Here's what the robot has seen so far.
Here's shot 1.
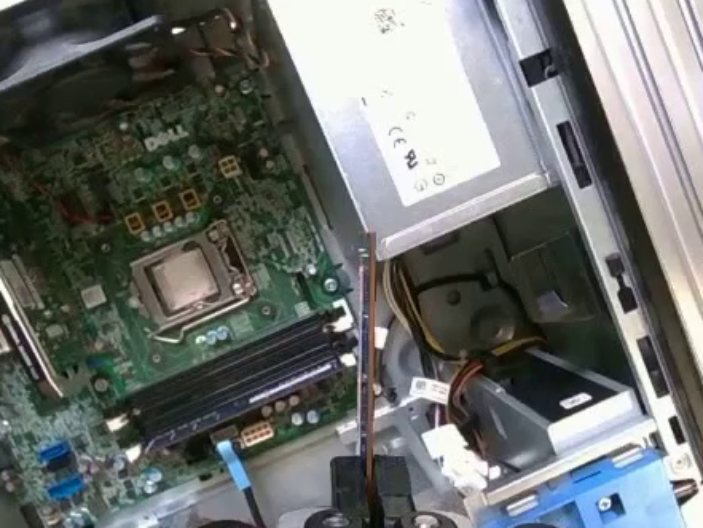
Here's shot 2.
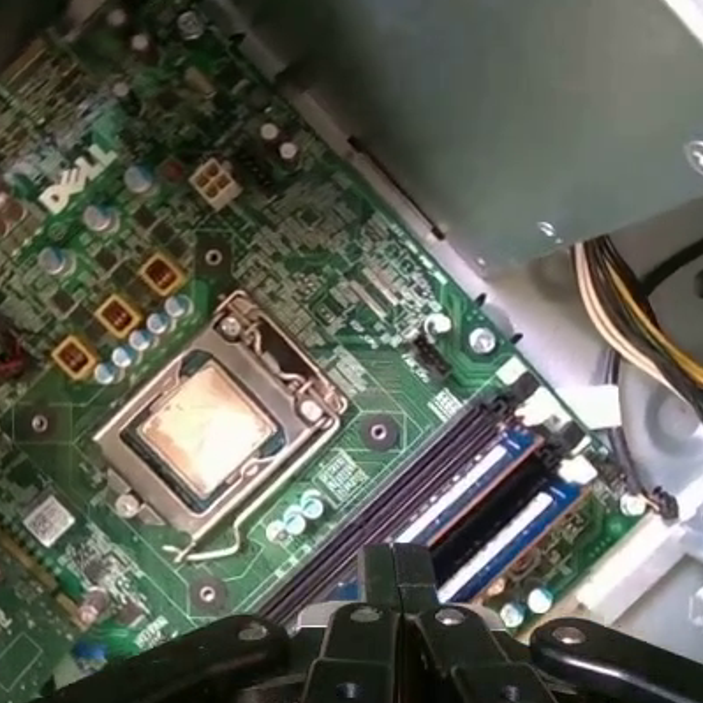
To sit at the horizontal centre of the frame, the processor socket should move right.
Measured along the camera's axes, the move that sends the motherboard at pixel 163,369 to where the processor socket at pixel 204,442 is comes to 1 cm to the right, 2 cm down and 0 cm forward.
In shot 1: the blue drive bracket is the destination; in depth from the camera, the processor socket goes closer
